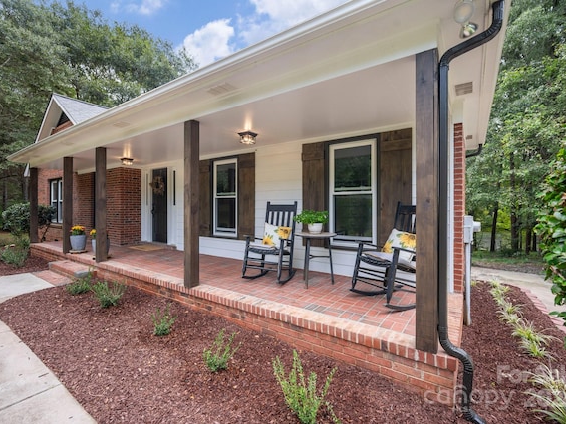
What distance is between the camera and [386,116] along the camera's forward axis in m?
3.36

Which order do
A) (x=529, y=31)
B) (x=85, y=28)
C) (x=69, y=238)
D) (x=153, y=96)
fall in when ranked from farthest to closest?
(x=85, y=28) → (x=529, y=31) → (x=69, y=238) → (x=153, y=96)

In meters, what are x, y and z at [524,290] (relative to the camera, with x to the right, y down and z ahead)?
(4.05, 1.31, 4.70)

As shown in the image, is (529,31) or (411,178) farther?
(529,31)

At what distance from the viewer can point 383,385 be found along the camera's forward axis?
2.00 meters

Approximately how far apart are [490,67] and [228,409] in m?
3.30

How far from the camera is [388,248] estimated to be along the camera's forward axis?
315 centimetres

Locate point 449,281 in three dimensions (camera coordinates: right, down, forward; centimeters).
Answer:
(193, 80, 324)

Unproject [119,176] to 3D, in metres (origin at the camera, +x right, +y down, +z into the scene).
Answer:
(-4.19, -0.91, 7.09)

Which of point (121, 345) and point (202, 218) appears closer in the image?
point (121, 345)

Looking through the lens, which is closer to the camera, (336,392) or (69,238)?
(336,392)

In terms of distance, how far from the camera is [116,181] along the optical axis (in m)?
7.16

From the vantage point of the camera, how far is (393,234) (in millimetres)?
3165

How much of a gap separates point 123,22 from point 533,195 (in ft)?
66.2

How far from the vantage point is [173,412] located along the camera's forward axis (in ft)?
5.96

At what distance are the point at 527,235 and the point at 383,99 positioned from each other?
35.9 feet

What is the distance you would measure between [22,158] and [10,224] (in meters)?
3.49

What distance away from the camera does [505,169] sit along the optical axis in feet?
27.7

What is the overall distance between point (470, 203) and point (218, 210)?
8.55 meters

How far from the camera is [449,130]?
126 inches

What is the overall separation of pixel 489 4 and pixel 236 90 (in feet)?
6.77

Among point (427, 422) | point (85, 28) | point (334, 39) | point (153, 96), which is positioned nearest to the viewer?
point (427, 422)

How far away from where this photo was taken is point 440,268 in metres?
1.92
